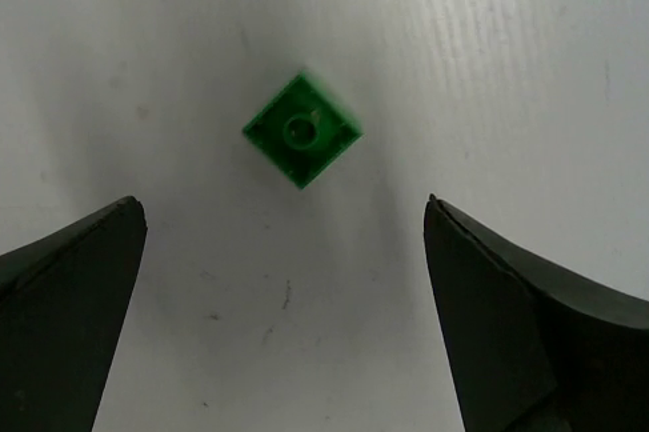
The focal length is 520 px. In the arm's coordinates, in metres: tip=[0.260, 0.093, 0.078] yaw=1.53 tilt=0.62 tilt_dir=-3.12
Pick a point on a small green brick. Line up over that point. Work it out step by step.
Small green brick: at (301, 130)
Going straight down, the gripper lands at: (294, 161)
Offset right in the image ≈ 0.002 m
Offset up in the image ≈ 0.013 m
Image right, in the arm's axes = (cos(yaw), sin(yaw)) = (cos(1.53), sin(1.53)) = (0.041, 0.999)
Image up, in the arm's axes = (-sin(yaw), cos(yaw)) = (-0.999, 0.041)
Move = offset right × image right + offset up × image up = 0.002 × (0.041, 0.999) + 0.013 × (-0.999, 0.041) = (-0.013, 0.003) m
Target = tip + move = (0.260, 0.093) + (-0.013, 0.003) = (0.247, 0.096) m
Length of the move = √((-0.013)² + 0.003²) = 0.013 m
Already lined up (within 0.02 m)? 0.013 < 0.02, so yes
